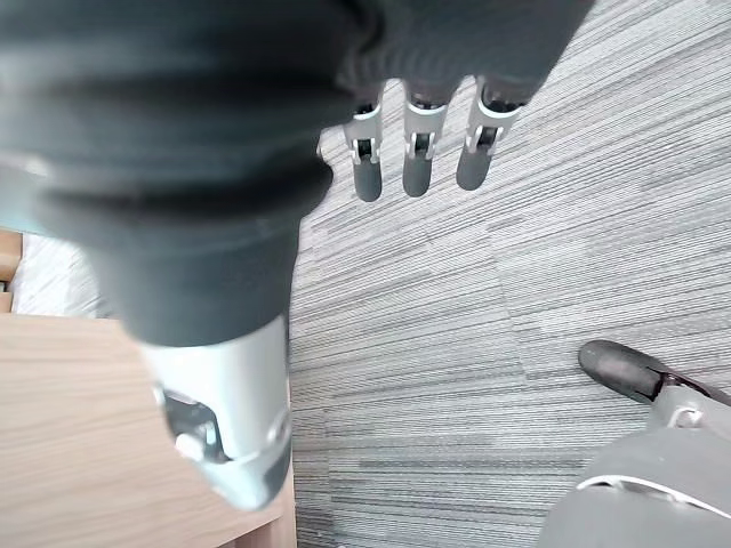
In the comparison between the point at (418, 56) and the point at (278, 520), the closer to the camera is the point at (418, 56).
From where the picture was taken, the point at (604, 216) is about 21.6 in away.
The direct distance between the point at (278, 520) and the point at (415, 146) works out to 34.0 in.
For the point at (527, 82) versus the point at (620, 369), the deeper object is the point at (620, 369).
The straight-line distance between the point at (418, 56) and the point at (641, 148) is 25.7 in.
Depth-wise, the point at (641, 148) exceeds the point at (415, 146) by 14.5 in.
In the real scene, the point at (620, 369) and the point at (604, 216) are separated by 9.0 in, point to point.
